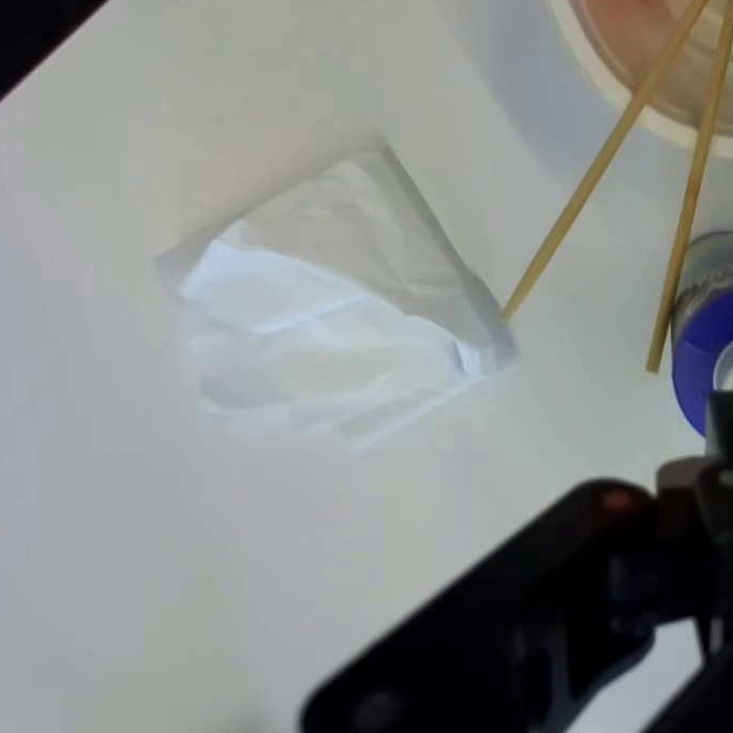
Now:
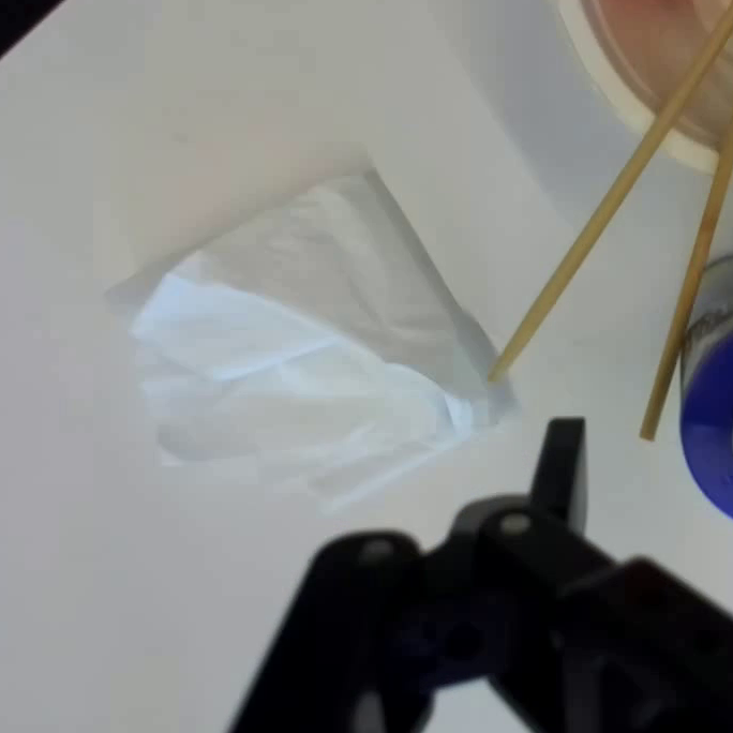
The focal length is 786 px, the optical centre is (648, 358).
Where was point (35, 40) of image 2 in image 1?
[84, 36]
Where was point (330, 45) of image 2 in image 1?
[347, 38]
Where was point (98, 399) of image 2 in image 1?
[145, 356]
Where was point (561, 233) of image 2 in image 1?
[553, 199]
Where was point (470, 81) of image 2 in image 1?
[472, 68]
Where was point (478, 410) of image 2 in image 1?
[485, 357]
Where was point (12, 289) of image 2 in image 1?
[66, 260]
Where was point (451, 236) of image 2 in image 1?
[458, 204]
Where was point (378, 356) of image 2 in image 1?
[398, 309]
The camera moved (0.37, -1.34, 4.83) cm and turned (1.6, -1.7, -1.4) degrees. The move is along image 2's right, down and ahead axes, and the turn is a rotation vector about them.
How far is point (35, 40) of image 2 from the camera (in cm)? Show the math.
In image 1: (84, 36)
Lens distortion: small
Corrected for the turn = (84, 36) rotated by (-1.6, 1.7, 1.4) degrees = (132, 55)
Parallax in x = 132 − 35 = 97 px
Pixels from centre = 132 − 648 = -516 px
Depth = (focal length × move right − pixels from centre × move ahead) ÷ parallax = (786 × 0.37 − (-516) × 4.83) ÷ 97 = (290.82 − (-2492.28)) ÷ 97 = 2783.1 ÷ 97 = 28.7 cm
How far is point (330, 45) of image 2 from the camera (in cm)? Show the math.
In image 1: (347, 38)
Lens distortion: small
Corrected for the turn = (347, 38) rotated by (-1.6, 1.7, 1.4) degrees = (384, 60)
Parallax in x = 384 − 330 = 54 px
Pixels from centre = 384 − 648 = -264 px
Depth = (focal length × move right − pixels from centre × move ahead) ÷ parallax = (786 × 0.37 − (-264) × 4.83) ÷ 54 = (290.82 − (-1275.12)) ÷ 54 = 1565.94 ÷ 54 = 29.0 cm
